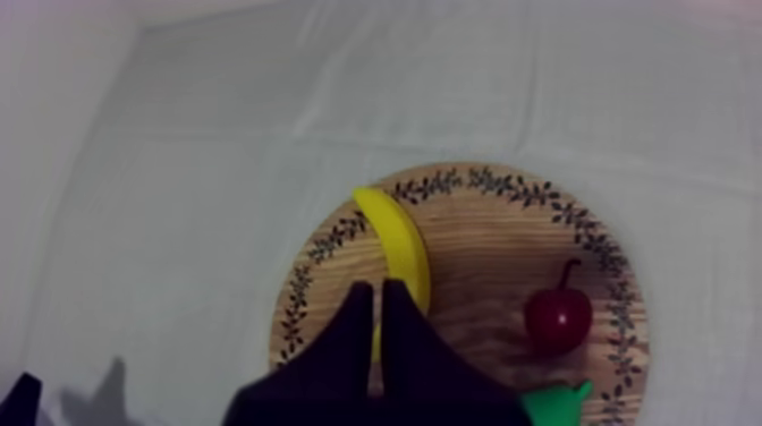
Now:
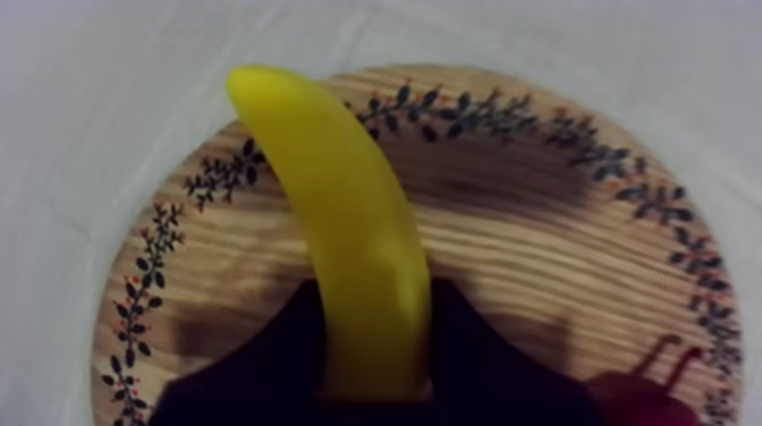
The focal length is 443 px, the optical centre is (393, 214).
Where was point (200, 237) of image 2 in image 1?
[320, 277]
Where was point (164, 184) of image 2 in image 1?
[298, 255]
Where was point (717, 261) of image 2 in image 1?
[584, 212]
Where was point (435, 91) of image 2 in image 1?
[412, 180]
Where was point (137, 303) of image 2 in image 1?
[293, 317]
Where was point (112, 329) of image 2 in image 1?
[280, 335]
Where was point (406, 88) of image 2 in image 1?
[398, 183]
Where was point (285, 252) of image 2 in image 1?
[363, 272]
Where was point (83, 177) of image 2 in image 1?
[249, 265]
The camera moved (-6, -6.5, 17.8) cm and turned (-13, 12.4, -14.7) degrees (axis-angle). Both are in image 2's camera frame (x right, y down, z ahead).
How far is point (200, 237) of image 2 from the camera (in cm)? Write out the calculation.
Same point in image 1: (320, 277)
Lens distortion: too large to triangulate
Depth by eye ~ 17.4 cm
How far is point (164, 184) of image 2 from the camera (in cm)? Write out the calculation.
Same point in image 1: (298, 255)
Lens distortion: too large to triangulate
Depth by eye ~ 17.6 cm
